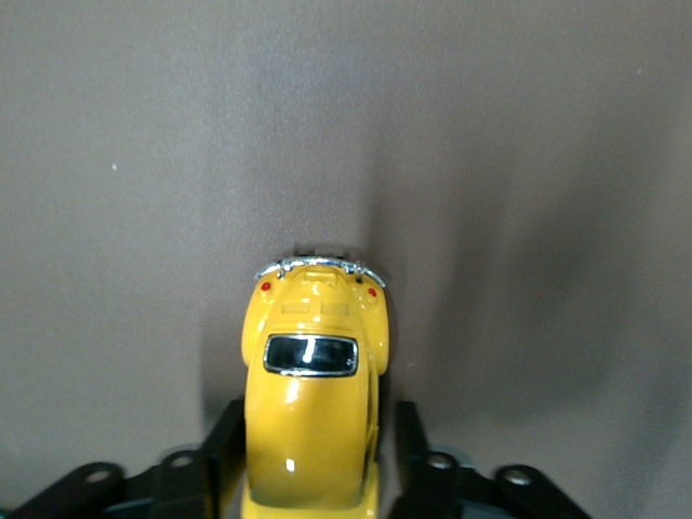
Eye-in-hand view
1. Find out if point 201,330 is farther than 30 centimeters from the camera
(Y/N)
N
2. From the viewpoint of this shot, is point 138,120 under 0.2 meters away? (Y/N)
Y
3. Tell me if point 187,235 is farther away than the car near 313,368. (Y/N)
Y
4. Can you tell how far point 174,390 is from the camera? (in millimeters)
It's 153 millimeters away.
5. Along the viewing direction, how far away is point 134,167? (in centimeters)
Somewhere near 14 centimeters.
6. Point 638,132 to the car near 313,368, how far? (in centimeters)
Roughly 12 centimeters.
